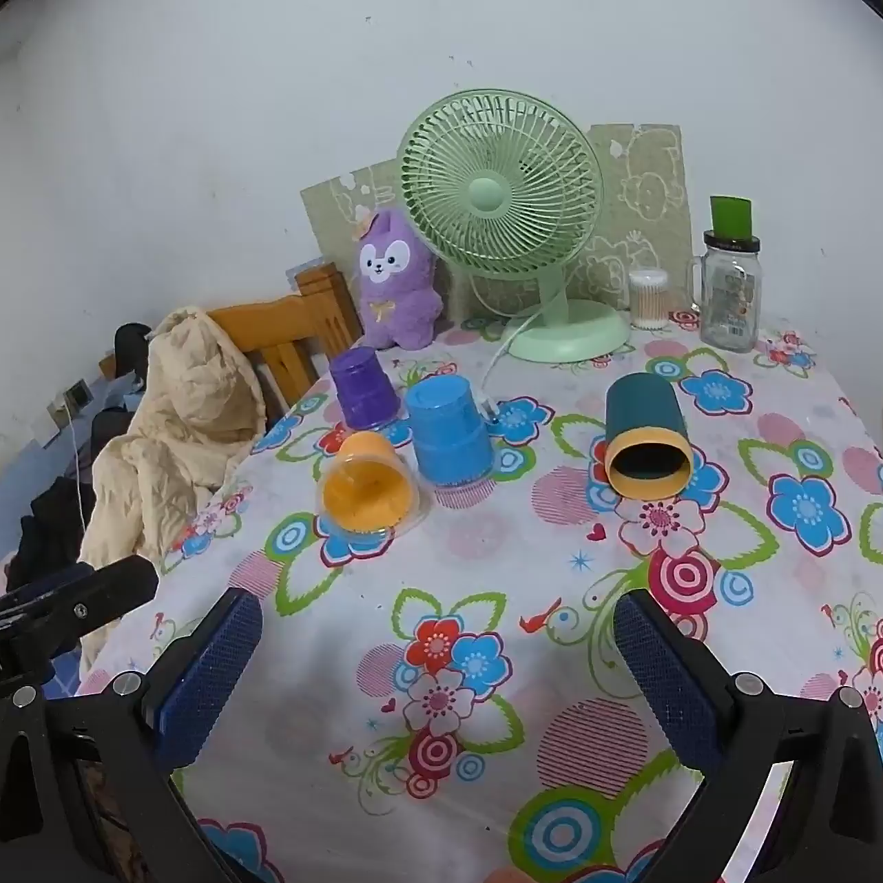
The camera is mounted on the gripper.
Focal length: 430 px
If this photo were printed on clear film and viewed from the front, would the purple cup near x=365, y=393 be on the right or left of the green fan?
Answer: left
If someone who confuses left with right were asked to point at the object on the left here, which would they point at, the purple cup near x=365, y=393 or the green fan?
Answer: the green fan
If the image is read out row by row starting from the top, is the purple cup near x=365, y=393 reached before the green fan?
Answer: no
